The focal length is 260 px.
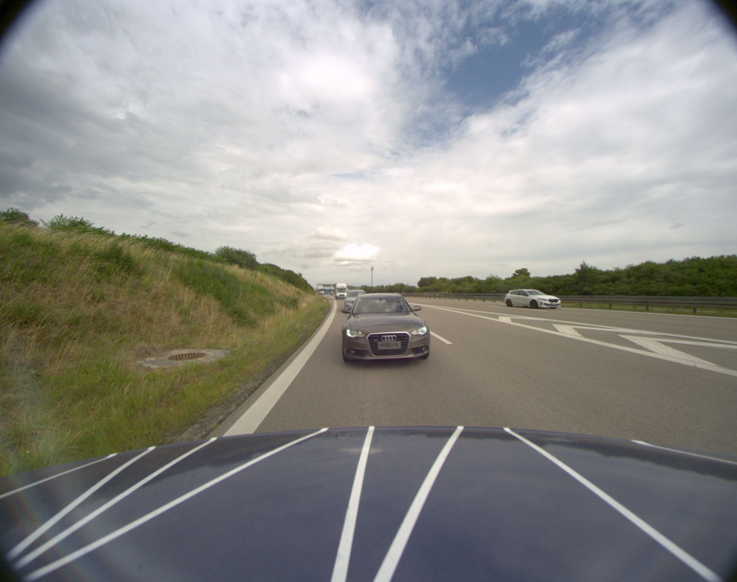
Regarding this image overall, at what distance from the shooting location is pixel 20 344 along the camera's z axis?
17.2 feet

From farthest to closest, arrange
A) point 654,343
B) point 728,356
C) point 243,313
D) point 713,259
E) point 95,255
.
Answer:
1. point 713,259
2. point 243,313
3. point 95,255
4. point 654,343
5. point 728,356

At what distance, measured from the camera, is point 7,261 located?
7.29 meters

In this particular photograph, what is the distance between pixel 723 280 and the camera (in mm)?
24822

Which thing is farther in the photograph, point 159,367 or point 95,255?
point 95,255

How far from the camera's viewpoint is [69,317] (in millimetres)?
6498

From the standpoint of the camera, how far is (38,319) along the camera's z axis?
590 centimetres

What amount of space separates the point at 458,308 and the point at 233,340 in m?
17.0

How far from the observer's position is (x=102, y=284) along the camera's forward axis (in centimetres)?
895

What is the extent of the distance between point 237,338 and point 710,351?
1445 cm

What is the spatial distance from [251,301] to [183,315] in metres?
6.27

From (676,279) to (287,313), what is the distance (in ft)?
136

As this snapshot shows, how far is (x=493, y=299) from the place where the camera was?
23566mm

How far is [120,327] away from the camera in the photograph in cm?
722

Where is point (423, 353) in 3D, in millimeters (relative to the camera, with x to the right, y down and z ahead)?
(1092, 1231, 5176)

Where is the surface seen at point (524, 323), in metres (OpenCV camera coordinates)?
(7.02, 1.44, 11.71)

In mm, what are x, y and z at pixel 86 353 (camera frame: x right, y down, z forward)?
(-6226, 1383, 5870)

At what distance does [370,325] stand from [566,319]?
12.2m

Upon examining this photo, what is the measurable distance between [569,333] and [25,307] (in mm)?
14818

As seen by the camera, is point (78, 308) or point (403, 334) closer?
point (403, 334)

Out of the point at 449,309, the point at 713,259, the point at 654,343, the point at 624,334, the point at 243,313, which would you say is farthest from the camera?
the point at 713,259

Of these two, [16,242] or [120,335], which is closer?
[120,335]

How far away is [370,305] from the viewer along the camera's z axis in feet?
23.3
